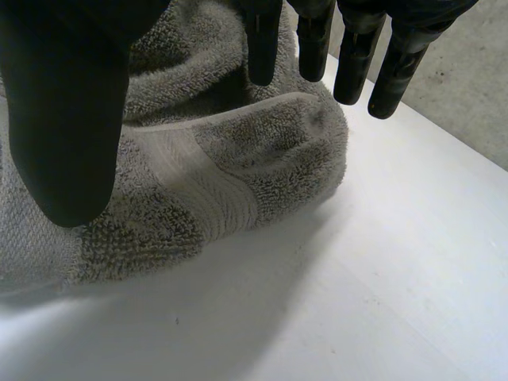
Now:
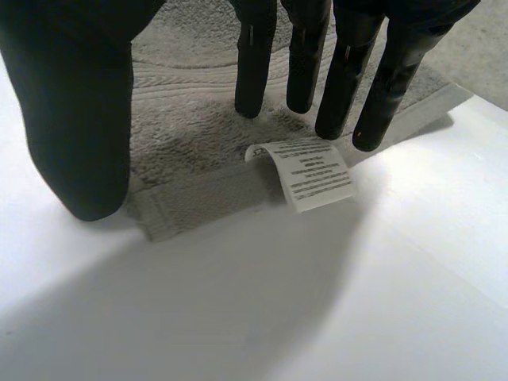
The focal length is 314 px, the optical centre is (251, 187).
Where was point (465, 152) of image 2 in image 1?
[481, 241]
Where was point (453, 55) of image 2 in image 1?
[457, 113]
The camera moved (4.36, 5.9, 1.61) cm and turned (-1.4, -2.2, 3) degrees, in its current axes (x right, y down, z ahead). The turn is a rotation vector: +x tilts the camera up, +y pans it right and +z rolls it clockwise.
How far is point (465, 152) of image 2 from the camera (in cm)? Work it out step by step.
Match in image 1: (481, 241)
Lens distortion: small
With the camera's turn undone = (481, 241) rotated by (1.4, 2.2, -3) degrees = (502, 222)
Parallax in y = 222 − 152 = 70 px
Pixels from centre = 222 − 187 = 35 px
Depth = (focal length × move down − pixels from centre × move ahead) / parallax = (314 × 5.9 − 35 × 1.61) / 70 = (1852.6 − 56.35) / 70 = 1796.25 / 70 = 25.7 cm
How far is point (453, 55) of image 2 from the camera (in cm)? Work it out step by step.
Match in image 1: (457, 113)
Lens distortion: small
With the camera's turn undone = (457, 113) rotated by (1.4, 2.2, -3) degrees = (472, 91)
Parallax in y = 91 − 55 = 36 px
Pixels from centre = 91 − 187 = -96 px
Depth = (focal length × move down − pixels from centre × move ahead) / parallax = (314 × 5.9 − (-96) × 1.61) / 36 = (1852.6 − (-154.56)) / 36 = 2007.16 / 36 = 55.8 cm
